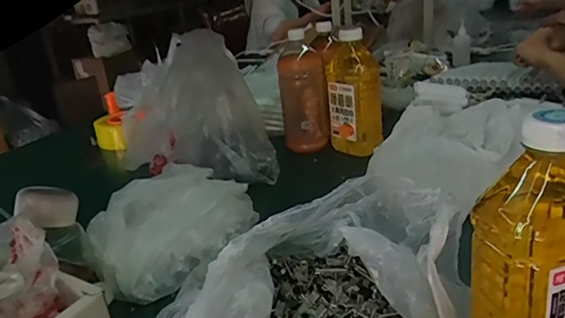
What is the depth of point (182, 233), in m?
0.580
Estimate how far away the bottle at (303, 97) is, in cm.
87.2
